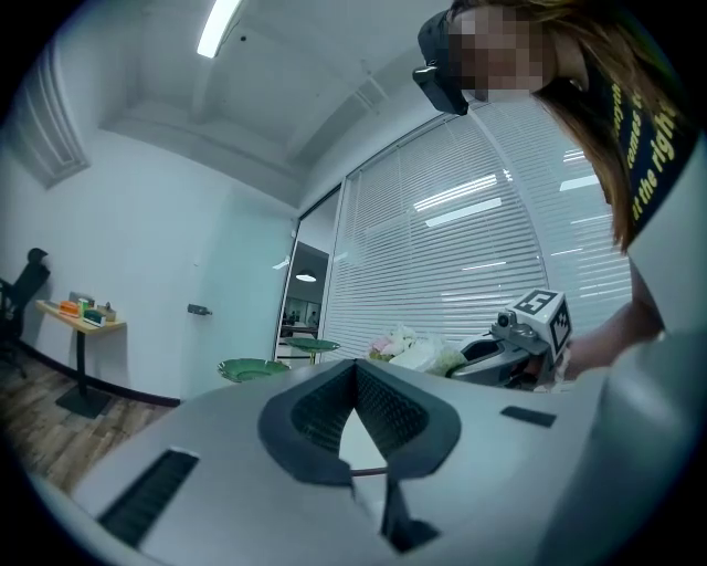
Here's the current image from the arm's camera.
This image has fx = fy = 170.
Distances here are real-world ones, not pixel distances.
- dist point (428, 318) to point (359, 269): 50.5 centimeters
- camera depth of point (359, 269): 99.4 centimeters
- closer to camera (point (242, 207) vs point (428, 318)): Point (428, 318)
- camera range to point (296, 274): 218.6 centimeters
